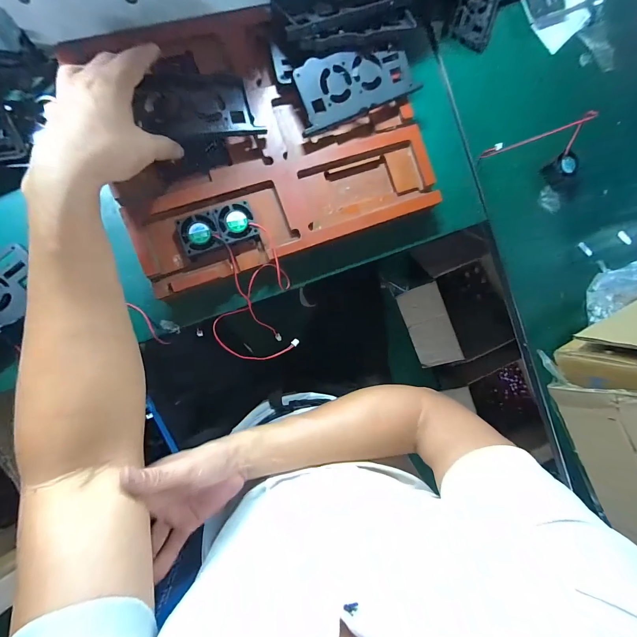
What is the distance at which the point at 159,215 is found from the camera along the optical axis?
1.087ft

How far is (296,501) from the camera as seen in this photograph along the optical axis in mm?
348

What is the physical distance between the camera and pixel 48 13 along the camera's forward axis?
28.1 cm

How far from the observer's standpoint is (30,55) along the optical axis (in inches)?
12.76

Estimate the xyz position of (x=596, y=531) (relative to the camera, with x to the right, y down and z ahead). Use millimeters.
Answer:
(187, 144, 210)

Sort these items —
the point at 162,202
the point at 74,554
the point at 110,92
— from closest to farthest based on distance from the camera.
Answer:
the point at 74,554 < the point at 110,92 < the point at 162,202

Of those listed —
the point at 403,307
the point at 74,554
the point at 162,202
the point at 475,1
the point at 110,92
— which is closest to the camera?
the point at 74,554

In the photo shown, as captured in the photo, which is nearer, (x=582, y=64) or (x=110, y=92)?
(x=110, y=92)

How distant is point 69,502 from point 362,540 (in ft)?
0.787

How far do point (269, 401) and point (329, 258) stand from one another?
0.837 ft

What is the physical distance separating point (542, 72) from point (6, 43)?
64.6cm

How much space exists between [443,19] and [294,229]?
34.9 centimetres

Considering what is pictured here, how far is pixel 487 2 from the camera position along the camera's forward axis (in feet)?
1.349

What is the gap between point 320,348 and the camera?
0.597 meters

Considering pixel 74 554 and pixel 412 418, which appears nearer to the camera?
pixel 74 554

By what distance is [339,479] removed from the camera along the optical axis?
356mm

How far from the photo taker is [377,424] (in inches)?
13.88

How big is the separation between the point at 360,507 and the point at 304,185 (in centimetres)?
36.5

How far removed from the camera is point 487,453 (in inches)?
10.95

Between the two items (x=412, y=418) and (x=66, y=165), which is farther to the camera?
(x=412, y=418)

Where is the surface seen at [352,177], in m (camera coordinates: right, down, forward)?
(0.042, -0.172, 0.380)

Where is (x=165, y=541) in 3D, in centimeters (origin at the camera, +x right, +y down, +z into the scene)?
(-15.0, 21.9, 30.6)

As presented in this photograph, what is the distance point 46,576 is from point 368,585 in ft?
0.749
